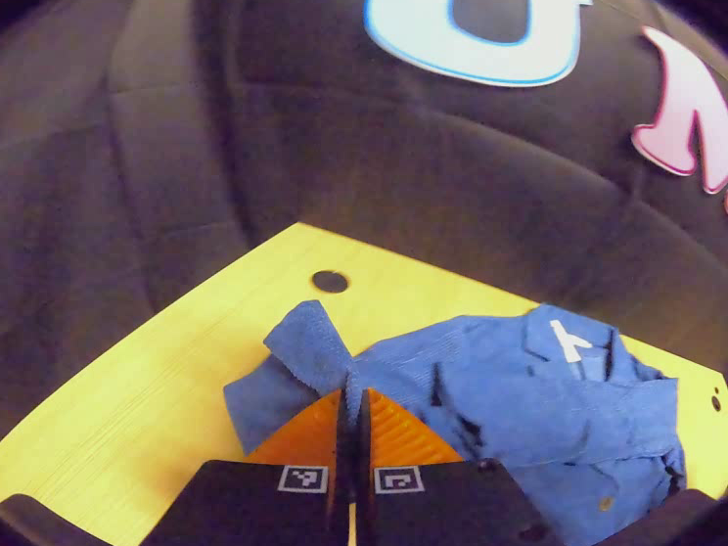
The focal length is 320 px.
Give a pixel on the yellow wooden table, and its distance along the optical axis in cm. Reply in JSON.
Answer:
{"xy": [157, 385], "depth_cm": 24.9}

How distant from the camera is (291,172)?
501 millimetres

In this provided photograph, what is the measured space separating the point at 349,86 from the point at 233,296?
1.209 ft

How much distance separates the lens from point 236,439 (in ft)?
0.72

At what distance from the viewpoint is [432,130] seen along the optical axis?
1.215 feet

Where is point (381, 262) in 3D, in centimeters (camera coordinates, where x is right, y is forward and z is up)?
(2.7, 49.9, 1.9)

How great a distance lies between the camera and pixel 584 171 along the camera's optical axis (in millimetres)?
312

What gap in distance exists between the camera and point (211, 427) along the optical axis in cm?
22.6

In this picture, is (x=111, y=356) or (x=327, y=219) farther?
(x=327, y=219)

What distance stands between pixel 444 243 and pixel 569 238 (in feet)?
0.64

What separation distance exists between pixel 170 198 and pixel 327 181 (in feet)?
1.04

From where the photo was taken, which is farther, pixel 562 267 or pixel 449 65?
pixel 562 267

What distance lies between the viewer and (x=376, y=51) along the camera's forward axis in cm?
32.0

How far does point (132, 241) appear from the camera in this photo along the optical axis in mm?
498

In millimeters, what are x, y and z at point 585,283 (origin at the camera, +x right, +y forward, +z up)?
(332, 383, -14)

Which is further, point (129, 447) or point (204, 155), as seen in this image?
point (204, 155)

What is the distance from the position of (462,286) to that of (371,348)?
0.733ft

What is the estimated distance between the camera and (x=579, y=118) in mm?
273

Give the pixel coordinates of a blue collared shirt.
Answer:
(548, 404)
